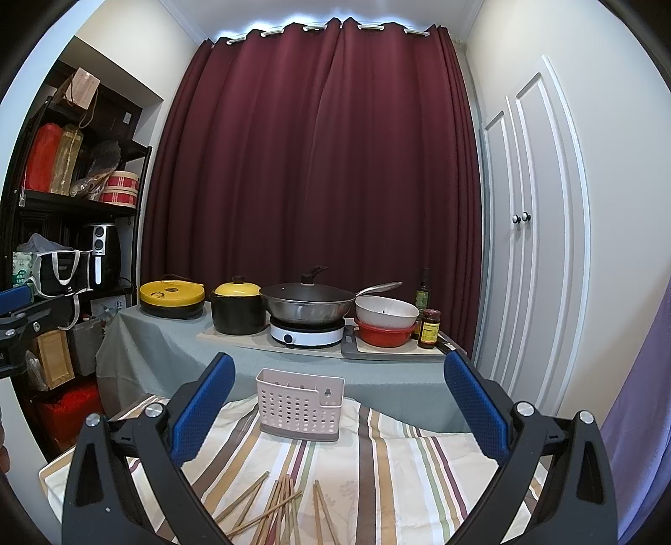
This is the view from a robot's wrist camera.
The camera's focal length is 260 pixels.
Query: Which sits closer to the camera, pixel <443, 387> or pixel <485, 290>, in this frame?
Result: pixel <443, 387>
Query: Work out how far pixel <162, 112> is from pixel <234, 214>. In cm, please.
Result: 86.5 cm
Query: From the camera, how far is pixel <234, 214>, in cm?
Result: 120.4 cm
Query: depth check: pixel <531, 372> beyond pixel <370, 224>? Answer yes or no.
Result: no
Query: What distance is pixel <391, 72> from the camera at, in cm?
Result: 100.7 cm
